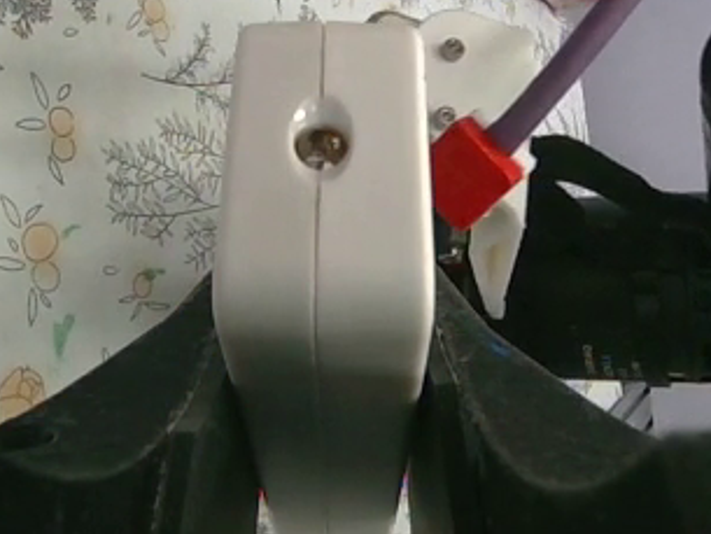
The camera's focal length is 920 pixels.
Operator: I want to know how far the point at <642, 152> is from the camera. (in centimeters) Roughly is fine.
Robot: 78 cm.
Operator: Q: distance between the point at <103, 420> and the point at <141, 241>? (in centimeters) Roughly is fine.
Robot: 22 cm.
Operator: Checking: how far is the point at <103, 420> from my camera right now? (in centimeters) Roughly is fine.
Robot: 8 cm.
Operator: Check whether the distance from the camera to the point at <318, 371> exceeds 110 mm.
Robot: Nope.
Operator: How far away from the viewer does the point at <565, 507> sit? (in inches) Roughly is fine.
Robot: 2 in.
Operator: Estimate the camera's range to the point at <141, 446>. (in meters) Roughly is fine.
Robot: 0.08 m.
